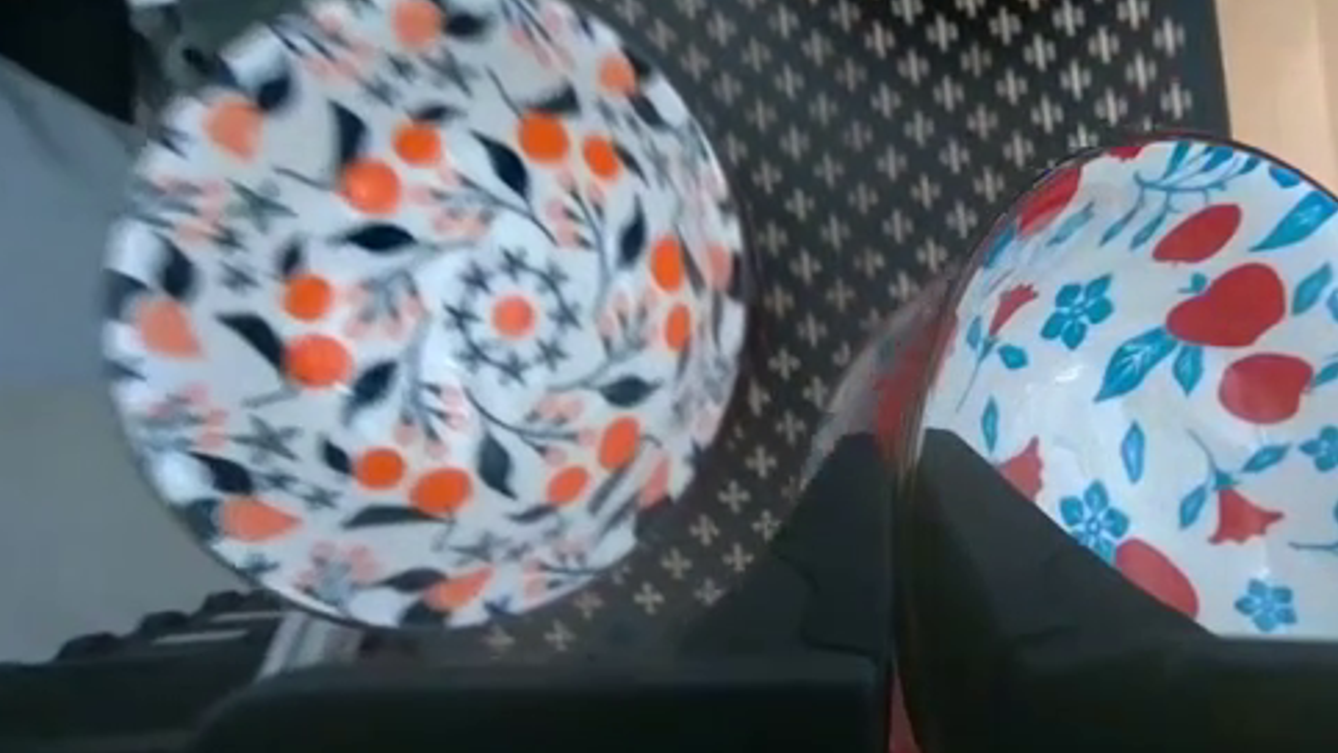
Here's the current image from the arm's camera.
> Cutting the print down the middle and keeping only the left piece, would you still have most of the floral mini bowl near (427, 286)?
yes
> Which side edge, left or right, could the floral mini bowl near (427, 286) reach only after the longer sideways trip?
right
